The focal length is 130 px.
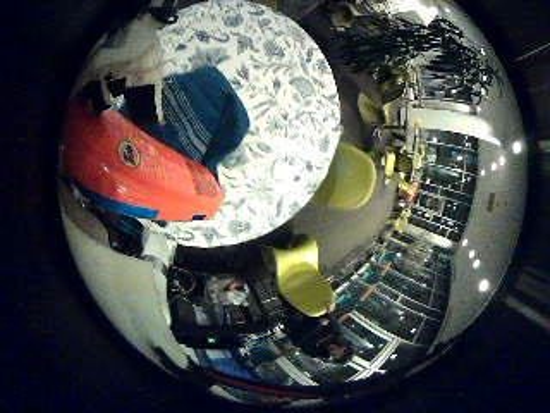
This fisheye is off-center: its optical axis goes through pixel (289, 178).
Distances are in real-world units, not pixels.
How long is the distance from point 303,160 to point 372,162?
21.30 inches

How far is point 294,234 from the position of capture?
1.63 metres

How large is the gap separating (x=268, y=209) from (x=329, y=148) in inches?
14.25

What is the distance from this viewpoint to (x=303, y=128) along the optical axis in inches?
18.59

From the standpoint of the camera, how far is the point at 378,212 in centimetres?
345.4

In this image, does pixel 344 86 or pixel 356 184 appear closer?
pixel 356 184

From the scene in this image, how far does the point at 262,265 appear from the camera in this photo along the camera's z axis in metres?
1.47

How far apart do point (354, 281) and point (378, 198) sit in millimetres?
2496

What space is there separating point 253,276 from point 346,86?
3.14 meters

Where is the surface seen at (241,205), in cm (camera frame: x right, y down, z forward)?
(-16.9, 10.8, 39.9)

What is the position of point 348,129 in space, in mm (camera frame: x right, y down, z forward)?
(885, -689, 1945)

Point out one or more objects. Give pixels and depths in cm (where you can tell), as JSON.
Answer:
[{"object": "blue cloth", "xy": [201, 112], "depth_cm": 23.2}, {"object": "blue-flowered cover", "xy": [284, 129], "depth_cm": 43.3}, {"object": "orange-red spray bottle", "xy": [138, 172]}]

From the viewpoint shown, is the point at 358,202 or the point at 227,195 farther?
the point at 358,202

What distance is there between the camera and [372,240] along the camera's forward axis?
374.8cm

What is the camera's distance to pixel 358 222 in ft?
8.91

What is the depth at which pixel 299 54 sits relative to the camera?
395mm

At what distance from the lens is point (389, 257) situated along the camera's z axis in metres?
3.32

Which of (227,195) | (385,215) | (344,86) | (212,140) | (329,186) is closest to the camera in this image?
(212,140)
